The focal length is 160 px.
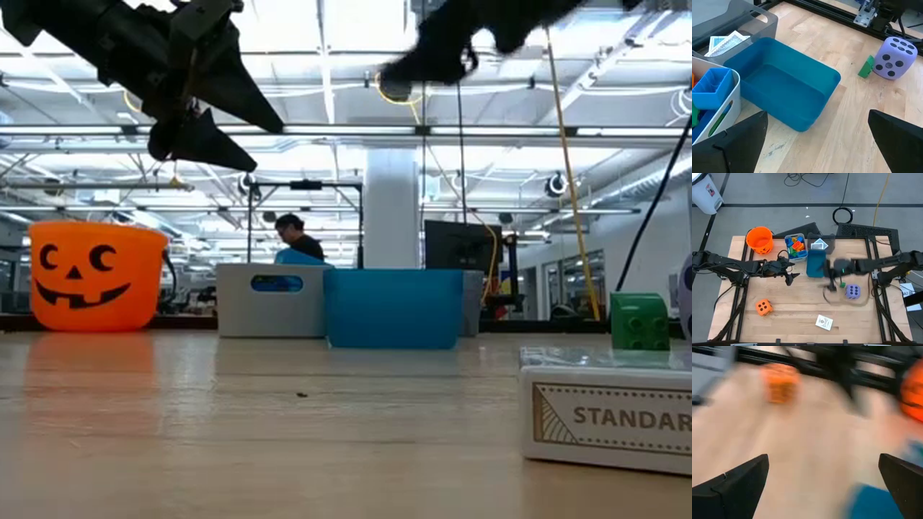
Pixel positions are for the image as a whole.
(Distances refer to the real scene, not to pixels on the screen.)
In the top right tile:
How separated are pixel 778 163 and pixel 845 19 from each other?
1.665ft

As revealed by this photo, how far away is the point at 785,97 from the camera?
1.056 ft

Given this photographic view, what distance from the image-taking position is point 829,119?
12.15 inches

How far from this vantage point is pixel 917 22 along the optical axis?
0.696 metres

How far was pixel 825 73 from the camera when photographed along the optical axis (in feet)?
1.028

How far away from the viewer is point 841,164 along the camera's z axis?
0.259m

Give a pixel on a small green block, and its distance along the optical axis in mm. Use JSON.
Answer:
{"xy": [867, 67], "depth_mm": 389}

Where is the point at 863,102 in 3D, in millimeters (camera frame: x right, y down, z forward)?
(124, 35, 352)

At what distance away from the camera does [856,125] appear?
31.1cm

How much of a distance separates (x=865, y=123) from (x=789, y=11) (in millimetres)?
456

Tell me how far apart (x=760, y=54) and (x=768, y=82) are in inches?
2.66

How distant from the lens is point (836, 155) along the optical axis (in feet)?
0.876

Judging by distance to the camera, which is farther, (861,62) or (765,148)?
(861,62)

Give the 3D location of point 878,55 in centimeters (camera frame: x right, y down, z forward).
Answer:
(18.1, -8.0, 40.6)

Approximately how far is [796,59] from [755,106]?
0.415 feet

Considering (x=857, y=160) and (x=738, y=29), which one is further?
(x=738, y=29)

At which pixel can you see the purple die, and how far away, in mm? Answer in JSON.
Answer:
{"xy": [894, 57], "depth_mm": 382}

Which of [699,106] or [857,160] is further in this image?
[857,160]

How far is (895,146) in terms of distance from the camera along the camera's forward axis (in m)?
0.080

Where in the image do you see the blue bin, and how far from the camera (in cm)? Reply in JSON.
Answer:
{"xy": [787, 96], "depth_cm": 32.4}
